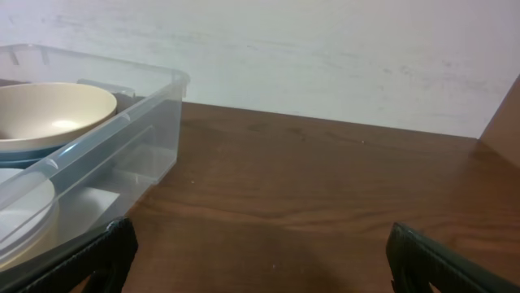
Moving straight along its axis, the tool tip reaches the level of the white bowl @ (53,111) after 29 cm.
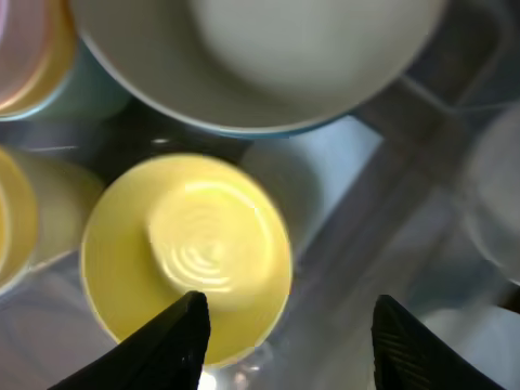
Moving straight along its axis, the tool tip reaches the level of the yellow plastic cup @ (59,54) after 8 cm.
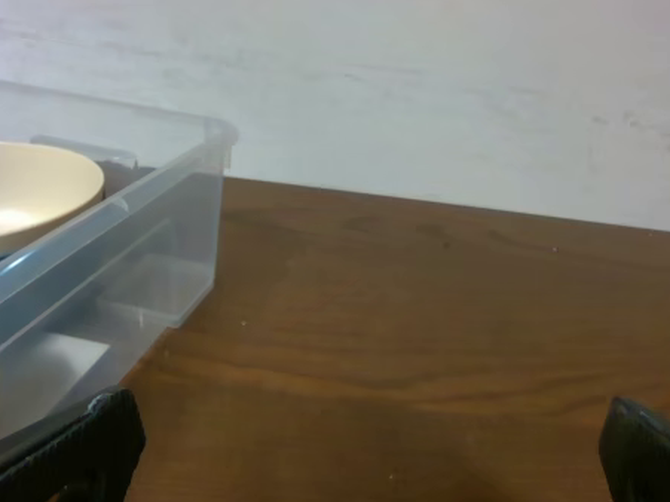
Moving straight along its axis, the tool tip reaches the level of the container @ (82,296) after 14 cm.
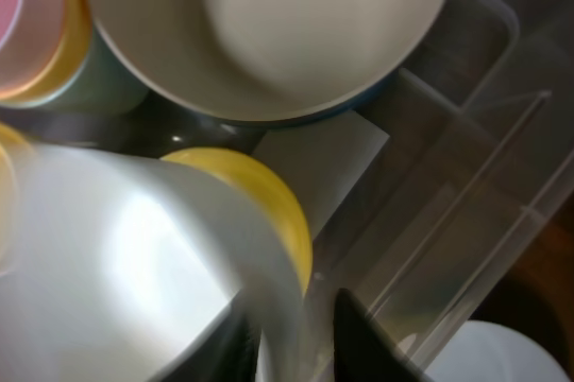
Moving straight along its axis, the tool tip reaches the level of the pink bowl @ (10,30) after 7 cm.
